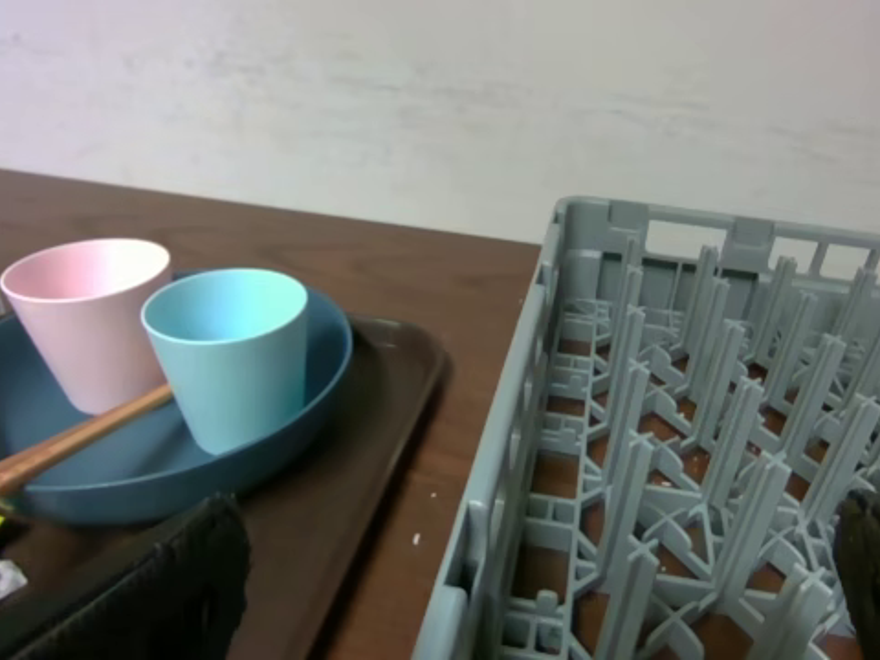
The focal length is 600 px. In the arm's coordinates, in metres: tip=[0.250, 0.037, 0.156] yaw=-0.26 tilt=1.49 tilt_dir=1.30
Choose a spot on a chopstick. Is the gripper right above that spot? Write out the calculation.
Chopstick: pixel (6, 475)
Where the gripper would land: below the image
Offset right in the image ~ -0.198 m
Offset up in the image ~ 0.107 m
Image right, in the arm's axes = (cos(yaw), sin(yaw)) = (cos(-0.26), sin(-0.26)) = (0.966, -0.257)
Image up, in the arm's axes = (-sin(yaw), cos(yaw)) = (0.257, 0.966)
Move = offset right * image right + offset up * image up = -0.198 * (0.966, -0.257) + 0.107 * (0.257, 0.966) = (-0.164, 0.154) m
Target = tip + move = (0.250, 0.037) + (-0.164, 0.154) = (0.086, 0.191) m
Distance to move = sqrt((-0.164)**2 + 0.154**2) = 0.225 m
Lined up (within 0.02 m)? 0.225 >= 0.02, so no
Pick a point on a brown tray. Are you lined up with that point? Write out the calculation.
Brown tray: pixel (310, 506)
Where the gripper would land: below the image
Offset right in the image ~ -0.102 m
Offset up in the image ~ 0.155 m
Image right, in the arm's axes = (cos(yaw), sin(yaw)) = (cos(-0.26), sin(-0.26)) = (0.966, -0.257)
Image up, in the arm's axes = (-sin(yaw), cos(yaw)) = (0.257, 0.966)
Move = offset right * image right + offset up * image up = -0.102 * (0.966, -0.257) + 0.155 * (0.257, 0.966) = (-0.059, 0.176) m
Target = tip + move = (0.250, 0.037) + (-0.059, 0.176) = (0.191, 0.213) m
Distance to move = sqrt((-0.059)**2 + 0.176**2) = 0.186 m
Lined up (within 0.02 m)? 0.186 >= 0.02, so no
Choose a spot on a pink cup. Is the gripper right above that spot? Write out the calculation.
Pink cup: pixel (83, 301)
Where the gripper would land: below the image
Offset right in the image ~ -0.213 m
Offset up in the image ~ 0.191 m
Image right, in the arm's axes = (cos(yaw), sin(yaw)) = (cos(-0.26), sin(-0.26)) = (0.966, -0.257)
Image up, in the arm's axes = (-sin(yaw), cos(yaw)) = (0.257, 0.966)
Move = offset right * image right + offset up * image up = -0.213 * (0.966, -0.257) + 0.191 * (0.257, 0.966) = (-0.157, 0.239) m
Target = tip + move = (0.250, 0.037) + (-0.157, 0.239) = (0.093, 0.276) m
Distance to move = sqrt((-0.157)**2 + 0.239**2) = 0.286 m
Lined up (within 0.02 m)? 0.286 >= 0.02, so no
